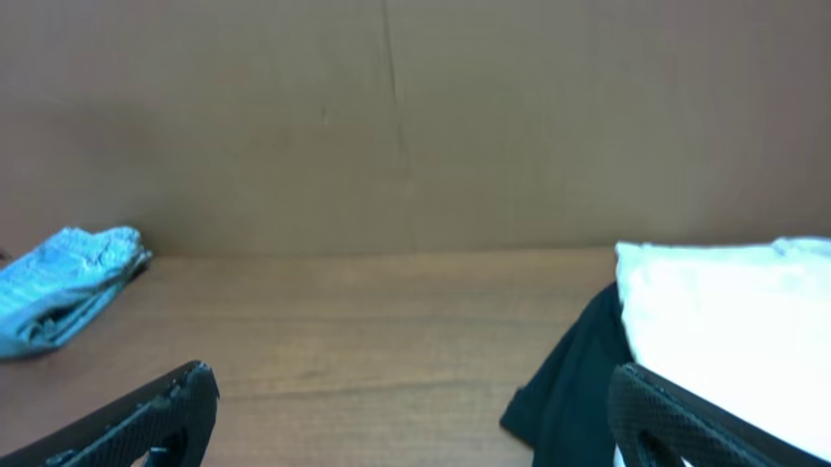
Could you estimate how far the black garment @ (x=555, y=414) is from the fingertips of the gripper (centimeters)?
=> About 31.1 centimeters.
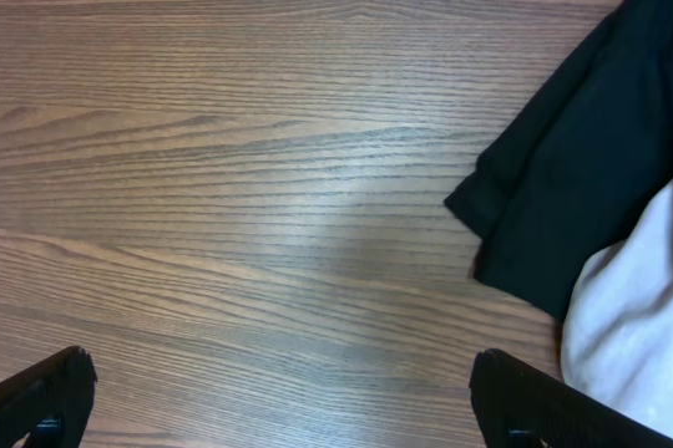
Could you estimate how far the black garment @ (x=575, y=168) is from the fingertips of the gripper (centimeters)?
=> About 26.5 centimeters.
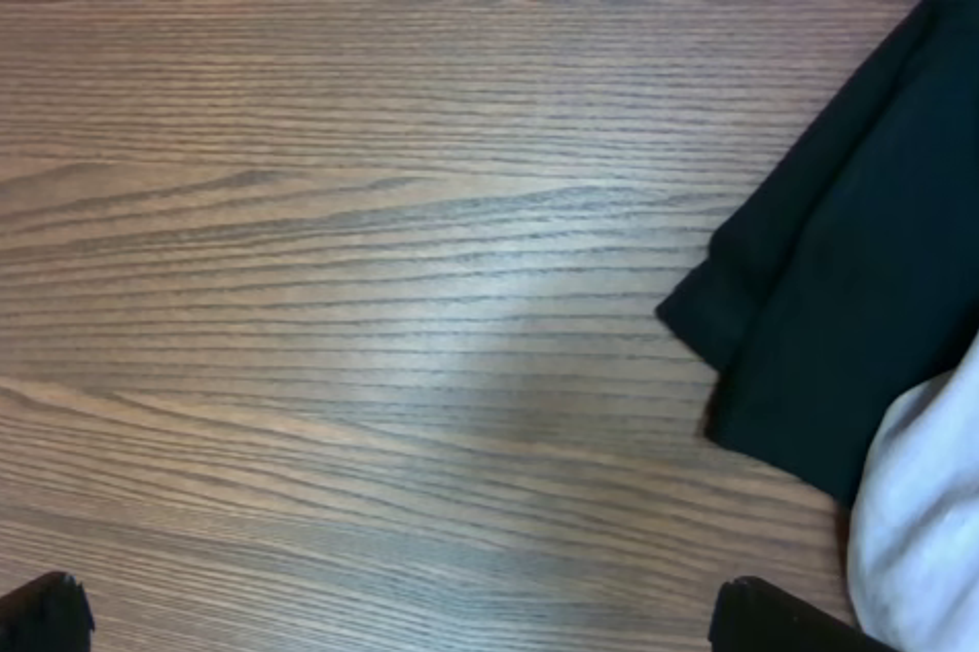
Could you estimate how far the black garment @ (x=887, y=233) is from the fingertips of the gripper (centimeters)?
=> About 26.8 centimeters.
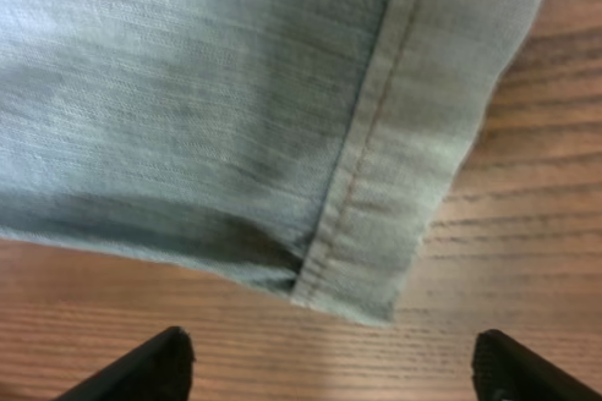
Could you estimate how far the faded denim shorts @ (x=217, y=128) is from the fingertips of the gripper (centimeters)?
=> About 7.4 centimeters.
